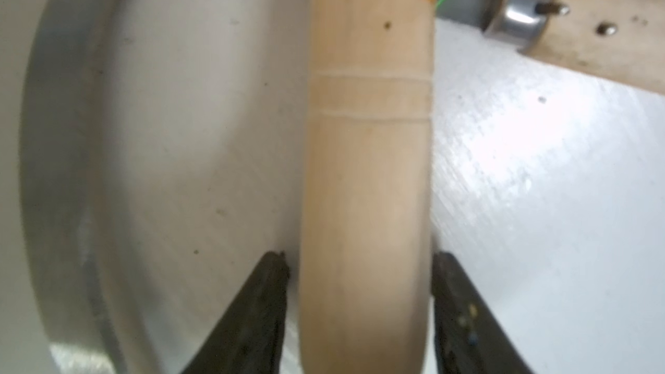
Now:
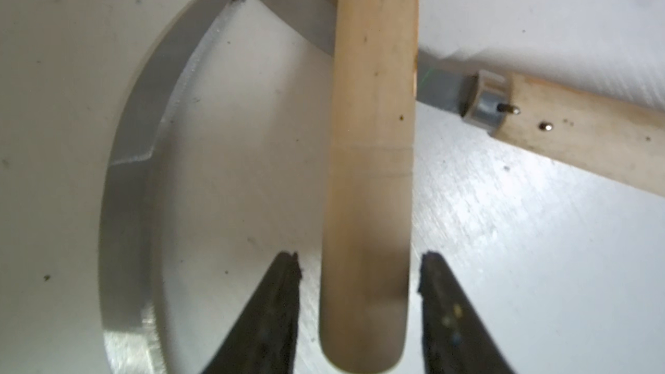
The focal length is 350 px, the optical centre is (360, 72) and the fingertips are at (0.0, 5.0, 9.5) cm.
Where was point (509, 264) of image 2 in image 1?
[547, 219]
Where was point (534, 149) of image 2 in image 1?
[585, 66]
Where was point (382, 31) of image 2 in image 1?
out of view
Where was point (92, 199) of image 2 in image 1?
[12, 177]
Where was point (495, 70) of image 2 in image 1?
out of view
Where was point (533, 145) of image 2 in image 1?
[585, 59]
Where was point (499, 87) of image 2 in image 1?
out of view
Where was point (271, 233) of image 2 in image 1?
[247, 202]
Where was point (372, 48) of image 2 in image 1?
out of view
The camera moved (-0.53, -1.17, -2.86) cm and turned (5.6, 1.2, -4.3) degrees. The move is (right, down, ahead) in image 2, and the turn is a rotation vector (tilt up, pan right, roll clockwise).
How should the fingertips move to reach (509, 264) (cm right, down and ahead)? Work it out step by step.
Same point in image 1: (547, 219)
Lens distortion: small
With the camera's turn undone = (547, 219) rotated by (-5.6, -1.2, 4.3) degrees = (533, 273)
Shift in x = 533 - 509 = 24 px
Pixels from centre = 533 - 360 = 173 px
Depth = (focal length · move right - pixels from centre · move ahead) / shift = (350 · (-0.53) - 173 · (-2.86)) / 24 = (-185.5 - (-494.78)) / 24 = 309.28 / 24 = 12.9 cm
Right of the camera ≈ 5.5 cm
Down from the camera ≈ 6.6 cm
Offset = (right, down, depth) - fingertips = (5.5, 6.6, 12.9) - (0.0, 5.0, 9.5) = (5.5, 1.6, 3.4) cm
Would the fingertips close on that exact spot? no
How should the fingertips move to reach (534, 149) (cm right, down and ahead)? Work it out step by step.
Same point in image 1: (585, 66)
Lens distortion: small
With the camera's turn undone = (585, 66) rotated by (-5.6, -1.2, 4.3) degrees = (575, 117)
Shift in x = 575 - 534 = 41 px
Pixels from centre = 575 - 360 = 215 px
Depth = (focal length · move right - pixels from centre · move ahead) / shift = (350 · (-0.53) - 215 · (-2.86)) / 41 = (-185.5 - (-614.9)) / 41 = 429.4 / 41 = 10.5 cm
Right of the camera = (x - centre x) · depth / focal length = (534 - 360) · 10.5 / 350 = 5.2 cm
Down from the camera = (y - centre y) · depth / focal length = (149 - 72) · 10.5 / 350 = 2.3 cm
Offset = (right, down, depth) - fingertips = (5.2, 2.3, 10.5) - (0.0, 5.0, 9.5) = (5.2, -2.7, 1.0) cm
Would the fingertips close on that exact spot? no
